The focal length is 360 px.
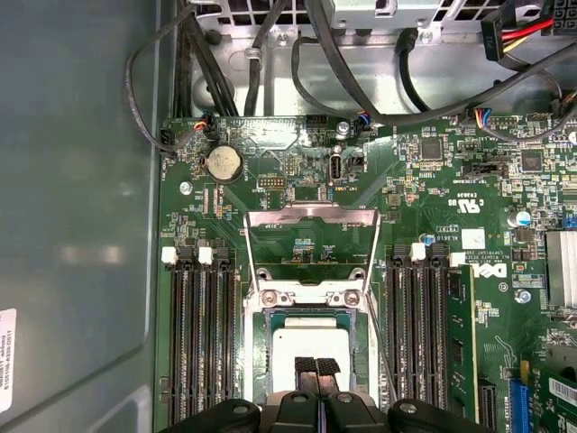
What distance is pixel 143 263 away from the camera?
0.200 meters

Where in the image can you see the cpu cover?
(311,214)

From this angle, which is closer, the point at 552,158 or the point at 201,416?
the point at 201,416

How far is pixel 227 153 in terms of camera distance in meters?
0.210

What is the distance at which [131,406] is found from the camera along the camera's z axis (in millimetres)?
190

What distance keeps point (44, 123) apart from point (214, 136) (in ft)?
0.327

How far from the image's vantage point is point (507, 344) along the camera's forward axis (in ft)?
0.653

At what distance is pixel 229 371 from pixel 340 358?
6.4 centimetres

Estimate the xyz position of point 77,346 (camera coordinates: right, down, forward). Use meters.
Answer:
(-0.084, 0.050, 0.140)

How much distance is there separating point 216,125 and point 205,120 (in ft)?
0.062

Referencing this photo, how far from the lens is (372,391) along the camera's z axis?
0.652 ft

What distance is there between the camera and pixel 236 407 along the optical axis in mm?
98

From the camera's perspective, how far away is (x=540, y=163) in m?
0.206

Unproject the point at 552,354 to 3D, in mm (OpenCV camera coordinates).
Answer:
(129, 66, 173)

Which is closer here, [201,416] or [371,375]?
[201,416]

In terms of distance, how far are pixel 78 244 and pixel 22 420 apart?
0.062 metres

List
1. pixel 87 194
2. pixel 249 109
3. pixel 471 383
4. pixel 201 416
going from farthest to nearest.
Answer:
pixel 249 109
pixel 471 383
pixel 87 194
pixel 201 416

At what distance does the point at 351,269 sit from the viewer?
0.678ft
